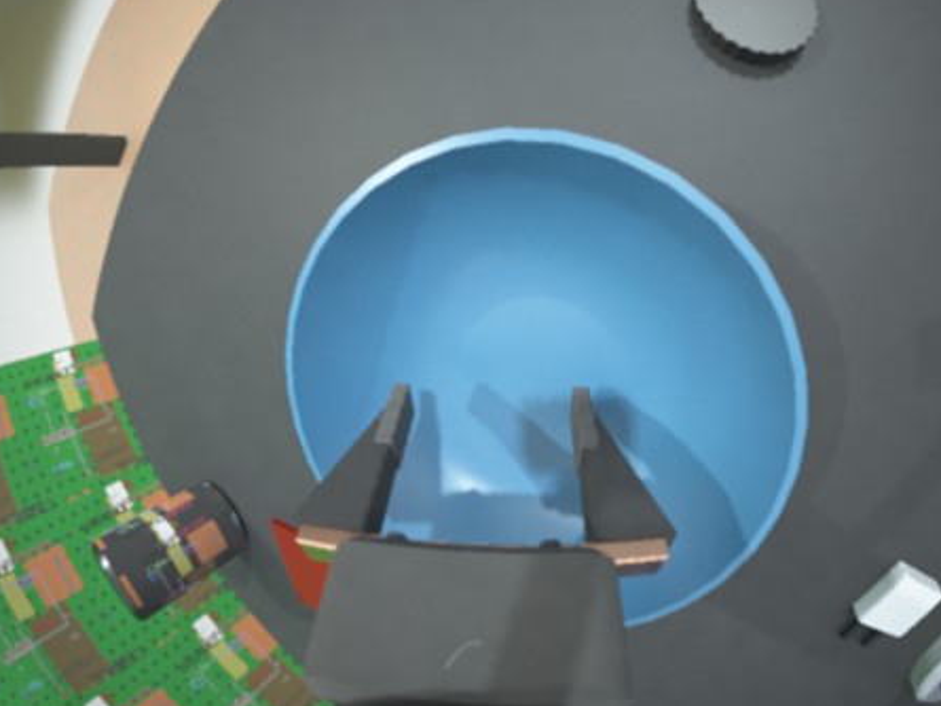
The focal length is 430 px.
How far must I push the gripper forward so the fingertips line up with the cap at (753, 7)? No need to be exact. Answer: 0.03 m
What's the sideways correction so the jaws line up with the plug at (891, 603)? No need to be exact. Answer: 0.19 m right
gripper pushed 0.1 m where it points... still short of the spot at (259, 396)? Answer: no
What's the approach distance from the fingertips to the bowl at (533, 316)? No need to be exact. Answer: 0.02 m
